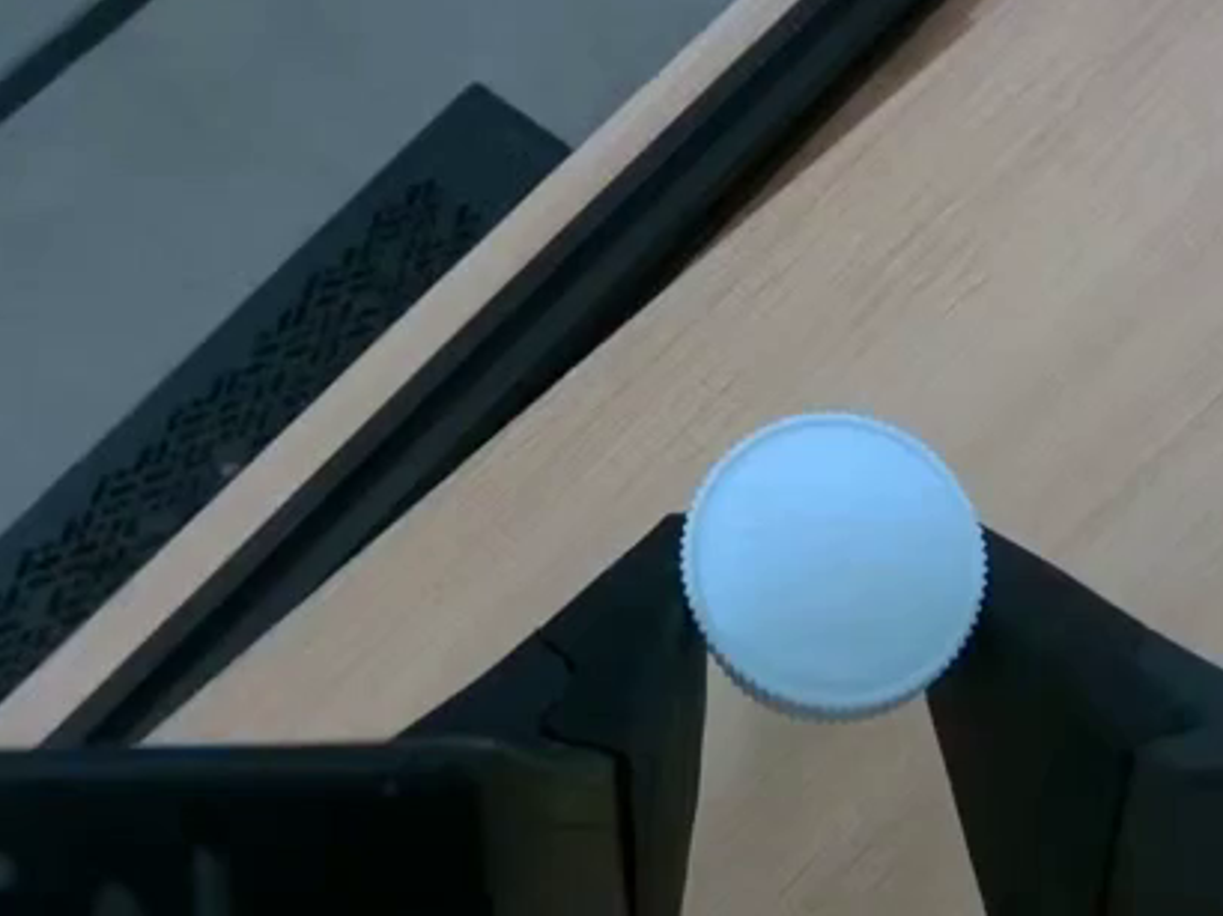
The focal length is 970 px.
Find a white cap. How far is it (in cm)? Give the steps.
Location: (830, 541)
Opposite edges: (684, 565), (982, 565)
Size in pixels = 982 - 684 = 298 px
True size ≈ 2.5 cm
Distance = focal length × true size / size in pixels = 970 × 2.5 / 298 = 8.1 cm
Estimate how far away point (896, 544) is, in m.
0.083
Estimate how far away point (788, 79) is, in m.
0.229
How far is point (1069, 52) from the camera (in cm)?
19.2
